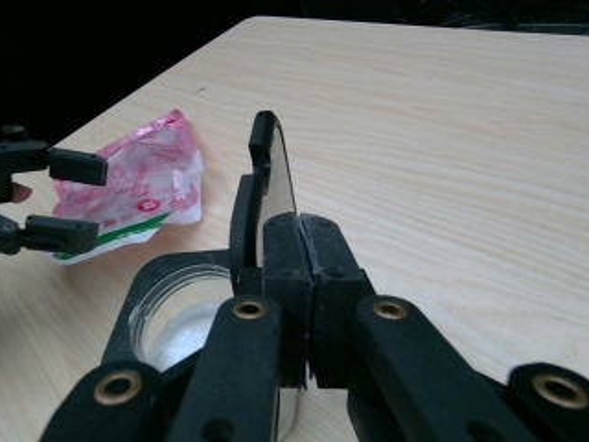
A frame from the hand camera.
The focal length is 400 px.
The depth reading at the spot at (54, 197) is 40.4 centimetres.
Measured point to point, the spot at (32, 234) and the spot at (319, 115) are 28.8 centimetres apart.
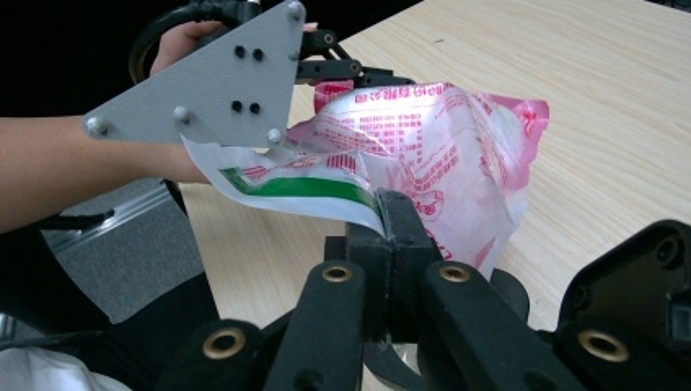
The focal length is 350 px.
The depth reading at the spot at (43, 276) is 38.6 centimetres.
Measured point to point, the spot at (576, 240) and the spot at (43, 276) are 52.5 centimetres apart.
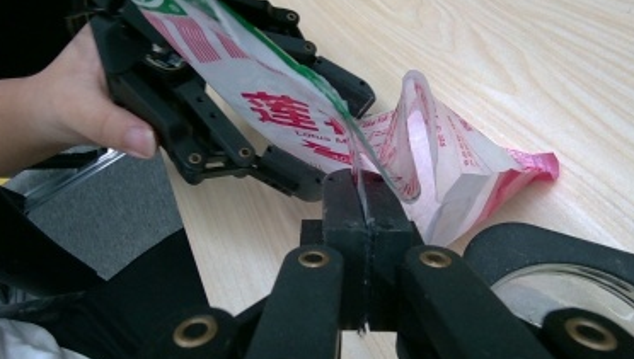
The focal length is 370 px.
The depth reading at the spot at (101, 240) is 113.6 centimetres.
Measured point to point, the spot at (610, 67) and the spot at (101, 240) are 126.8 centimetres apart.
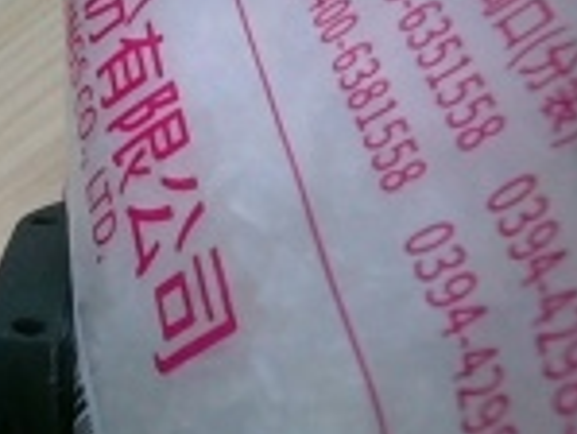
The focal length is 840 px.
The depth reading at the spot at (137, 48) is 6.8 centimetres.
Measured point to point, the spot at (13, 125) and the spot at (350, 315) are 17.7 centimetres apart.
